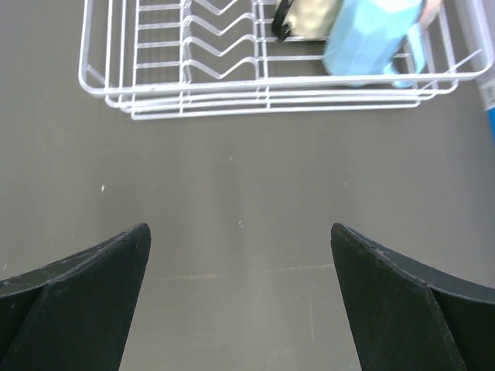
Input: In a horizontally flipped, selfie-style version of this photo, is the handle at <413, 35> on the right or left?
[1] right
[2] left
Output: 2
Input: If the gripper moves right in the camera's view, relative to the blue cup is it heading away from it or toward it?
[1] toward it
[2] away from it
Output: 1
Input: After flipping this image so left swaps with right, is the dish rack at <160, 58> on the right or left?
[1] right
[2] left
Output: 1
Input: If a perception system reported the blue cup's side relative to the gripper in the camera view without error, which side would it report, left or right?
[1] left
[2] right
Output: 2
